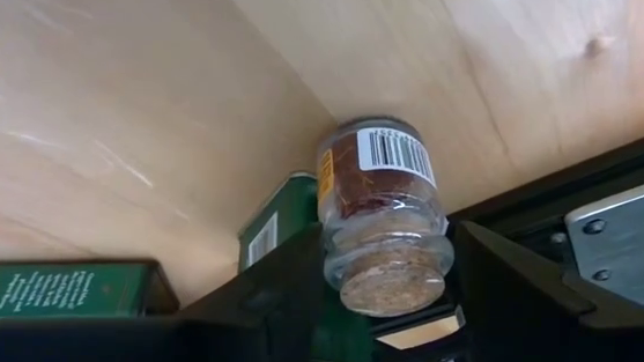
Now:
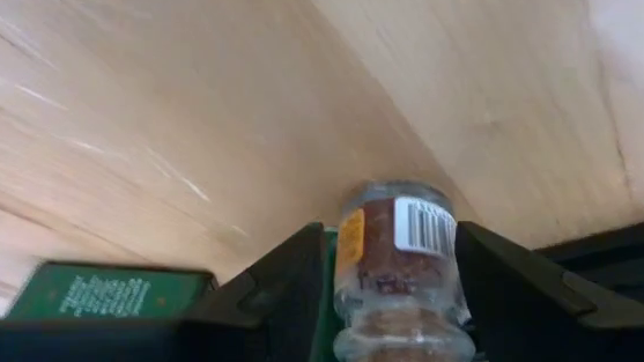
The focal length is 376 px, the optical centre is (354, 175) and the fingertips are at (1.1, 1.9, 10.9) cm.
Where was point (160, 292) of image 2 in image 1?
[104, 282]
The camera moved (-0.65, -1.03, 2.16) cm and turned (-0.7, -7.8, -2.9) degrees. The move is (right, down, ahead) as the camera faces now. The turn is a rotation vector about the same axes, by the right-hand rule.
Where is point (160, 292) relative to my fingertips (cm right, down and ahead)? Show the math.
Match in image 1: (104, 282)
Lens distortion: small
Corrected for the turn = (104, 282) rotated by (0.7, 7.8, 2.9) degrees = (168, 259)
Shift in y = 259 - 292 = -33 px
Pixels from centre = 259 - 175 = 84 px
Depth = (focal length · move down - pixels from centre · move ahead) / shift = (376 · (-1.03) - 84 · 2.16) / (-33) = (-387.28 - 181.44) / (-33) = -568.72 / (-33) = 17.2 cm
Right of the camera = (x - centre x) · depth / focal length = (160 - 354) · 17.2 / 376 = -8.9 cm
Down from the camera = (y - centre y) · depth / focal length = (292 - 175) · 17.2 / 376 = 5.4 cm
Offset = (right, down, depth) - fingertips = (-8.9, 5.4, 17.2) - (1.1, 1.9, 10.9) = (-10.0, 3.5, 6.3) cm
Is that point where the fingertips would close? no
